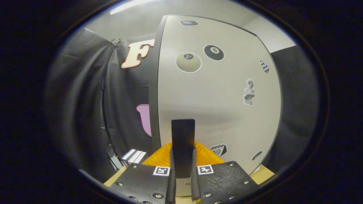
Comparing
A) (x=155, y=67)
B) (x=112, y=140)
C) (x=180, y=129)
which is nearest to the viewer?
(x=180, y=129)

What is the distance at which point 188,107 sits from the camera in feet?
0.521

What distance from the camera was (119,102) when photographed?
536 mm

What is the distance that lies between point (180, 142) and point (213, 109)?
0.299 feet

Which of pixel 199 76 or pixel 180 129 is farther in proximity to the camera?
pixel 199 76

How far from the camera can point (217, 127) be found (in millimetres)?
169

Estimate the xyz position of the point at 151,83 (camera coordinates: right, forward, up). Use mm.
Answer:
(-57, 151, 44)

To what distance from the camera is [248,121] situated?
6.95 inches

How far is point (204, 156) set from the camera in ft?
0.307

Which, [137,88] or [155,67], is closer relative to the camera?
[155,67]

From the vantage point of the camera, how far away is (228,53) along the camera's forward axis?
0.161 meters

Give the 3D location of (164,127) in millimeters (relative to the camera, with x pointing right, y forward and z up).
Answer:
(-34, 155, -43)

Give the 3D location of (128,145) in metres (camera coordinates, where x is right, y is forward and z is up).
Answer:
(-0.419, 0.544, -0.341)

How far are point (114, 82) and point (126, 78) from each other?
0.340 feet

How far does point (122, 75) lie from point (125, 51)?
11.48 inches

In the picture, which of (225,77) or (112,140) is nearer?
(225,77)

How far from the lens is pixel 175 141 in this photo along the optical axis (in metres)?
0.113

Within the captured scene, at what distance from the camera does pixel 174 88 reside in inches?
6.09

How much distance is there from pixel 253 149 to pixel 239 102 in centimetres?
17.9

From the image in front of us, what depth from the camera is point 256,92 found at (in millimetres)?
177

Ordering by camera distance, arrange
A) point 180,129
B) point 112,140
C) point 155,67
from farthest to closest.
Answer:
point 112,140 > point 155,67 > point 180,129

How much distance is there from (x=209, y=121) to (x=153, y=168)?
0.432 ft

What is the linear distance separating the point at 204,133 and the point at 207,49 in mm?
195
